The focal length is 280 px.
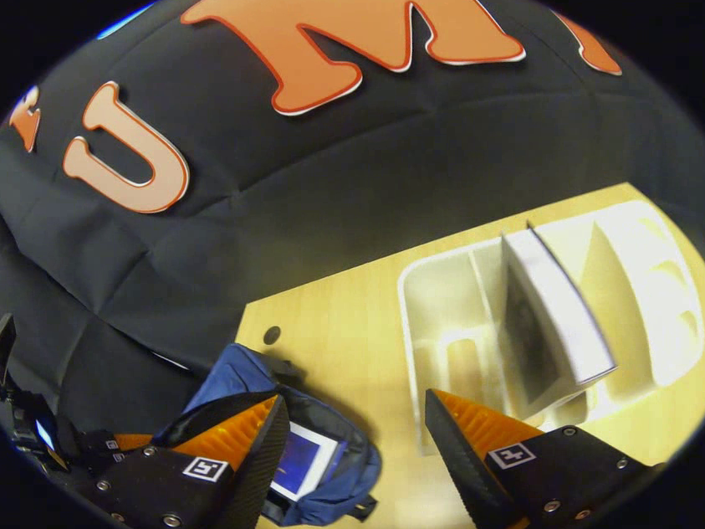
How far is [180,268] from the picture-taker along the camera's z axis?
57.7cm

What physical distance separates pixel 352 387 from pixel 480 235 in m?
0.419

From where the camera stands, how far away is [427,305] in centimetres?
33.8

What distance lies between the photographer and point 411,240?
0.550 m

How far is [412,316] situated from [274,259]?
0.382 metres

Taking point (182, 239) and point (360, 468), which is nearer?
point (360, 468)

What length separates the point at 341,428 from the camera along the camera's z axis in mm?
335

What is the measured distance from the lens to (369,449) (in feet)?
1.000

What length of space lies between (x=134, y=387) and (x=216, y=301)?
1.404 ft

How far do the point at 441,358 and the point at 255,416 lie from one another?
0.324 metres

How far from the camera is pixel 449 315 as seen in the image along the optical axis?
1.200ft

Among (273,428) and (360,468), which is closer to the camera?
(273,428)

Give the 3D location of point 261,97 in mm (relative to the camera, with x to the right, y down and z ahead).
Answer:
(-116, -253, 275)

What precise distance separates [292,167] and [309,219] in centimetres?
12.8

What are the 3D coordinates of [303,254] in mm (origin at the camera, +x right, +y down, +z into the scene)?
(-106, -26, 571)

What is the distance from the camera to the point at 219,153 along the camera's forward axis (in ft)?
1.127

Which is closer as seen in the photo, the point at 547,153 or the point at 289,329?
the point at 547,153

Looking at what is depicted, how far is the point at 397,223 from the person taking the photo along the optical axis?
0.507 metres

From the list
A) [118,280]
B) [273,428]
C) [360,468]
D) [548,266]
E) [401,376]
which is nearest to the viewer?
[273,428]

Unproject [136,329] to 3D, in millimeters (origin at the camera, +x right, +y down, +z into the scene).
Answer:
(-660, 209, 604)

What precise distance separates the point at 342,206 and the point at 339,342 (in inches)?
11.31

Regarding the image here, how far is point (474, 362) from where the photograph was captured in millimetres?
339

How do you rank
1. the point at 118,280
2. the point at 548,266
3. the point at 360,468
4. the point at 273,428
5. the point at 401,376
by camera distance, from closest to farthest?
the point at 273,428 < the point at 548,266 < the point at 360,468 < the point at 401,376 < the point at 118,280
